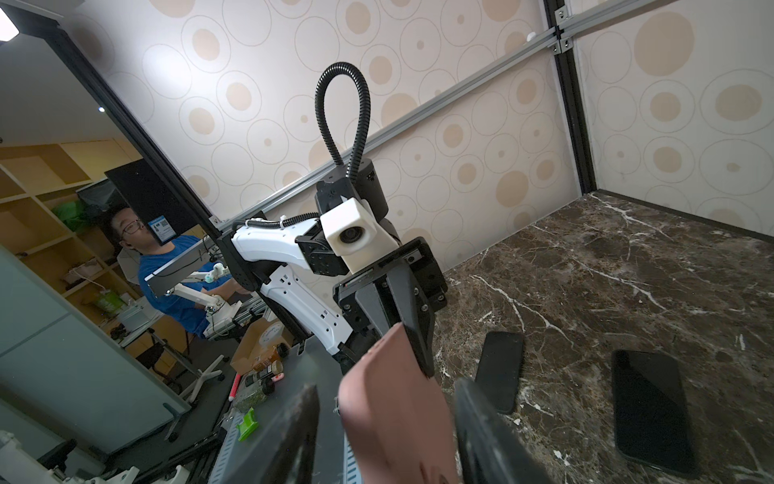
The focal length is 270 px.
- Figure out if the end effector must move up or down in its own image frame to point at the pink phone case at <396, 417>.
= down
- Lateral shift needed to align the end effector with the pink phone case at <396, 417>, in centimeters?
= 0.5 to the right
